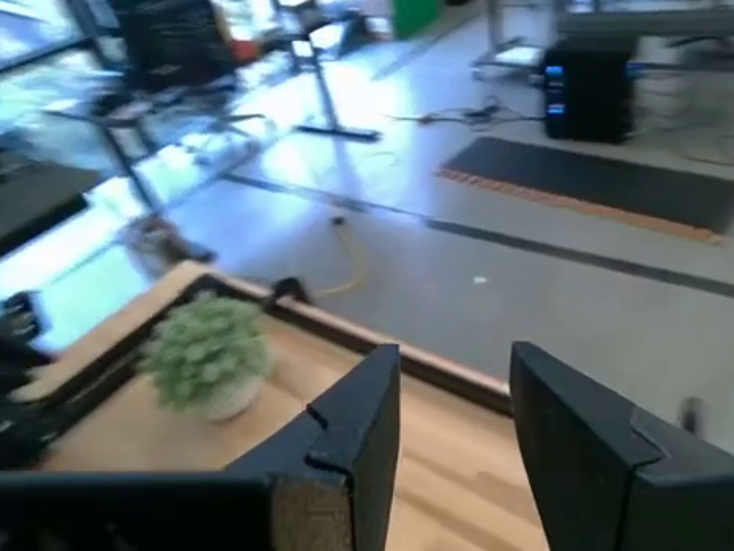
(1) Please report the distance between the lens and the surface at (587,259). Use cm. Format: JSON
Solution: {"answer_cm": 204.1}
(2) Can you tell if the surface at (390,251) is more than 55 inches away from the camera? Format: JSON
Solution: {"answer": true}
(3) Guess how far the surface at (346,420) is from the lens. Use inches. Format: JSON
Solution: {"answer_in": 2.8}
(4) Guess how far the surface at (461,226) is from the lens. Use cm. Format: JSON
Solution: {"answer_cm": 242.3}
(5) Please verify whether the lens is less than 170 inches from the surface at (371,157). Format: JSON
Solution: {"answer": true}
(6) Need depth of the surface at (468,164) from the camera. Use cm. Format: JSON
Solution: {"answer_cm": 285.4}
